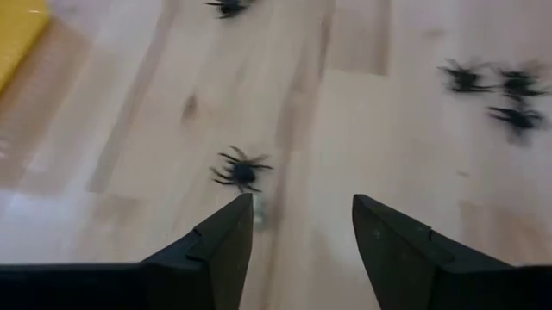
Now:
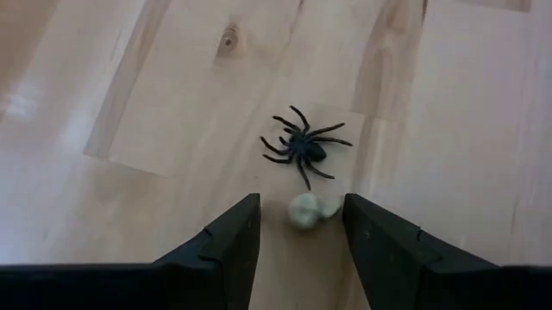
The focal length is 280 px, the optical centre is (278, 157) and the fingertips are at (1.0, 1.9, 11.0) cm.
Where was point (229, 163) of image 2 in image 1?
[191, 188]
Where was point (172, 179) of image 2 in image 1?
[151, 203]
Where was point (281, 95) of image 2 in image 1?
[225, 139]
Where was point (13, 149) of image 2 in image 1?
[33, 193]
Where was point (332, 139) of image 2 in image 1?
[261, 165]
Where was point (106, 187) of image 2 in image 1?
[103, 213]
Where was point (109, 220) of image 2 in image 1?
[105, 237]
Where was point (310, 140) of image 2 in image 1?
[246, 167]
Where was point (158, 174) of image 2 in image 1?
[141, 200]
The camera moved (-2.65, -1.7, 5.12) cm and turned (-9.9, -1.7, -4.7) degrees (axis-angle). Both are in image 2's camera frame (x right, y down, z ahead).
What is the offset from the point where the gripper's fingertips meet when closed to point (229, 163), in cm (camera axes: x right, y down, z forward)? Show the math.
In image 1: (191, 188)
Lens distortion: small
With the camera's turn undone = (191, 188) rotated by (9.9, 1.7, 4.7) degrees = (200, 133)
Shift in y = 133 - 163 = -30 px
Pixels from centre = 133 - 157 = -24 px
Depth = (focal length * move down - pixels from centre * move ahead) / shift = (280 * (-1.7) - (-24) * 5.12) / (-30) = (-476 - (-122.88)) / (-30) = -353.12 / (-30) = 11.8 cm
Right of the camera = (x - centre x) * depth / focal length = (229 - 278) * 11.8 / 280 = -2.1 cm
Down from the camera = (y - centre y) * depth / focal length = (163 - 157) * 11.8 / 280 = 0.3 cm
From the fingertips = (right, down, depth) - fingertips = (-2.1, 0.3, 11.8) - (1.0, 1.9, 11.0) = (-3.1, -1.6, 0.8) cm
Is that point where the fingertips would close? maybe
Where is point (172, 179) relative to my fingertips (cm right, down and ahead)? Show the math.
In image 1: (151, 203)
Lens distortion: small
With the camera's turn undone = (151, 203) rotated by (9.9, 1.7, 4.7) degrees = (161, 144)
Shift in y = 144 - 179 = -35 px
Pixels from centre = 144 - 157 = -13 px
Depth = (focal length * move down - pixels from centre * move ahead) / shift = (280 * (-1.7) - (-13) * 5.12) / (-35) = (-476 - (-66.56)) / (-35) = -409.44 / (-35) = 11.7 cm
Right of the camera = (x - centre x) * depth / focal length = (172 - 278) * 11.7 / 280 = -4.4 cm
Down from the camera = (y - centre y) * depth / focal length = (179 - 157) * 11.7 / 280 = 0.9 cm
From the fingertips = (right, down, depth) - fingertips = (-4.4, 0.9, 11.7) - (1.0, 1.9, 11.0) = (-5.4, -1.0, 0.7) cm
Is that point where the fingertips would close? no
